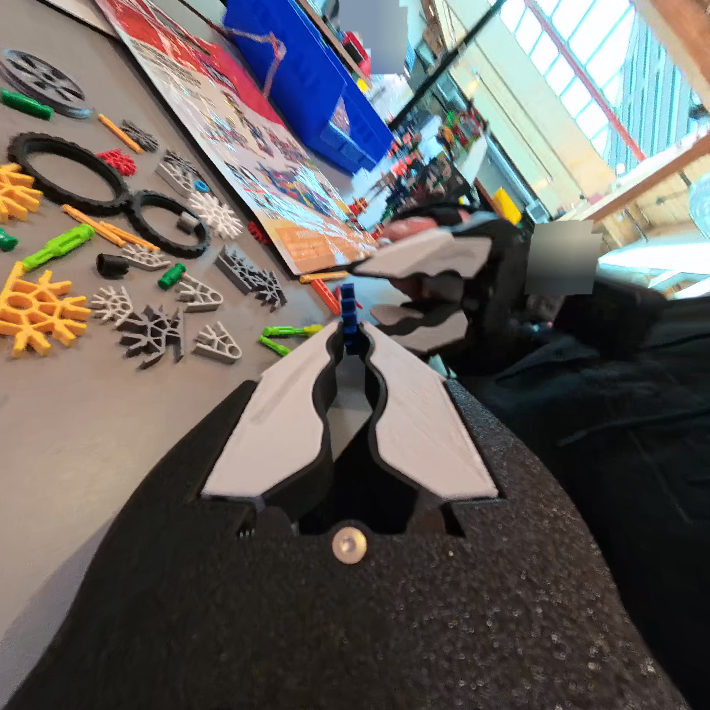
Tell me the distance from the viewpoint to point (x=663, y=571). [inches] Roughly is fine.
5 in.
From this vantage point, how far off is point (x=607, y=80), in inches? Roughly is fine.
It's roughly 174 in from the lens.
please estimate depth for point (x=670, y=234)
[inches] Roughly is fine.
That's 170 in.
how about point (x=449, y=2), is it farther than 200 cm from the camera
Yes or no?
yes
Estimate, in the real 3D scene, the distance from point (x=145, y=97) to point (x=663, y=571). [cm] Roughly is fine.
Looks like 44 cm.
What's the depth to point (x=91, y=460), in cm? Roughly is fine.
I'd estimate 10 cm.
